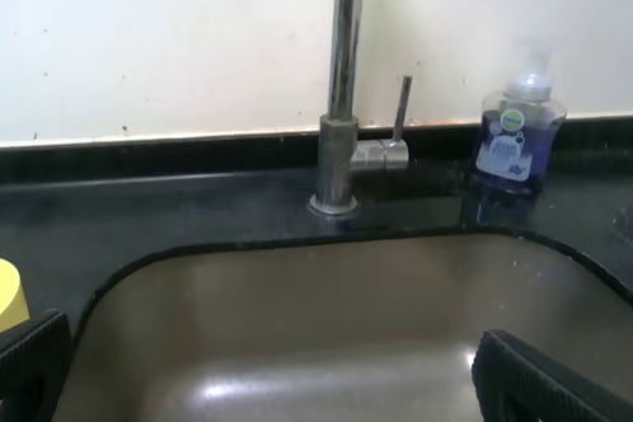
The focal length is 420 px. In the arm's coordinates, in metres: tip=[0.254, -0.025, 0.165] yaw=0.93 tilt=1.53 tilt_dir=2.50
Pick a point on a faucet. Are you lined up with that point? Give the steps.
Faucet: at (348, 155)
Where the gripper would land if lowered straight down: below the picture
Offset right in the picture ≈ 0.064 m
Offset up in the picture ≈ 0.311 m
Picture right, in the arm's axes = (cos(yaw), sin(yaw)) = (cos(0.93), sin(0.93)) = (0.598, 0.802)
Picture up, in the arm's axes = (-sin(yaw), cos(yaw)) = (-0.802, 0.598)
Move = offset right * picture right + offset up * picture up = 0.064 * (0.598, 0.802) + 0.311 * (-0.802, 0.598) = (-0.211, 0.237) m
Target = tip + move = (0.254, -0.025) + (-0.211, 0.237) = (0.043, 0.212) m
Distance to move = sqrt((-0.211)^2 + 0.237^2) = 0.317 m
Lined up (within 0.02 m)? 0.317 >= 0.02, so no
